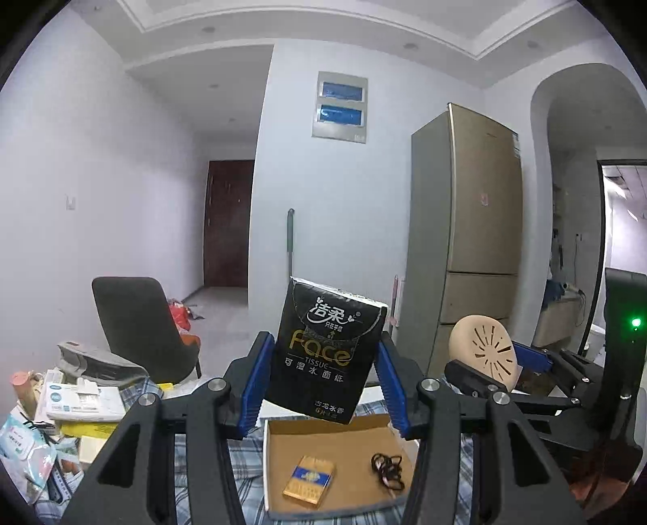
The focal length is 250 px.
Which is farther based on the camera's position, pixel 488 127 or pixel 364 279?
pixel 364 279

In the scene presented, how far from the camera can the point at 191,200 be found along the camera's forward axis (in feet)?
10.45

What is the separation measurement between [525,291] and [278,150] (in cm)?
175.7

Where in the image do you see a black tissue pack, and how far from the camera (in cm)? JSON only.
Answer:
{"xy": [326, 349], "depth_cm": 11.6}

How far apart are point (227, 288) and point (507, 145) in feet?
13.55

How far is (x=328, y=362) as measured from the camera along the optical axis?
4.56 inches

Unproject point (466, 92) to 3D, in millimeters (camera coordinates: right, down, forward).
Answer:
(1142, -1445, 1343)

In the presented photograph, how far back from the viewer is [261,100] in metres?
2.10

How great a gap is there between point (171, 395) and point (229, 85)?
8.156 ft

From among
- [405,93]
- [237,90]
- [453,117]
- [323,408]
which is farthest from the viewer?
[237,90]

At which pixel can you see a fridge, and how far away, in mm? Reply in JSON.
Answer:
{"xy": [465, 242], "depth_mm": 989}

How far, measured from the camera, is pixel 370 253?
4.785 feet

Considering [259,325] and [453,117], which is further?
[259,325]

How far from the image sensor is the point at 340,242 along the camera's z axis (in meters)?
1.43

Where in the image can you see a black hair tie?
(386, 473)

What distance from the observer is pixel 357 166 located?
136.2 cm

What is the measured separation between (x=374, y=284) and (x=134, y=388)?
1.34 metres

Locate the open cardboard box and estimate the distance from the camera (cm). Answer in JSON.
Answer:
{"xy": [336, 477], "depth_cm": 28.5}

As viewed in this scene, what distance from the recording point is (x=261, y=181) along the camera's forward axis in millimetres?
1313

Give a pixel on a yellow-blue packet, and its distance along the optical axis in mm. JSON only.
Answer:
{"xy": [309, 481], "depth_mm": 258}

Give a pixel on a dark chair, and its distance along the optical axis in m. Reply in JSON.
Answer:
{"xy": [138, 323], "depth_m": 0.739}

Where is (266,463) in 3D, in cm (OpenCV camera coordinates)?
(-8.1, 27.1, 26.9)

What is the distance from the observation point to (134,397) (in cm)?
33.2
